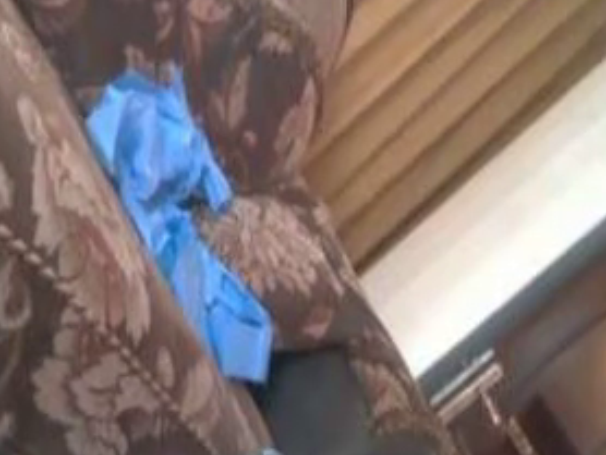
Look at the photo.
- Depth to point (461, 88), please. Give it in m.
- 3.23 m
- Guess how far point (70, 316) is from the lens. Give it in m.
- 0.79 m
- Depth of point (493, 81) from the viewer? Give it in m.
- 3.28 m
- What depth would a depth sensor at the camera report for point (101, 33)? Give it in m.
- 1.29 m
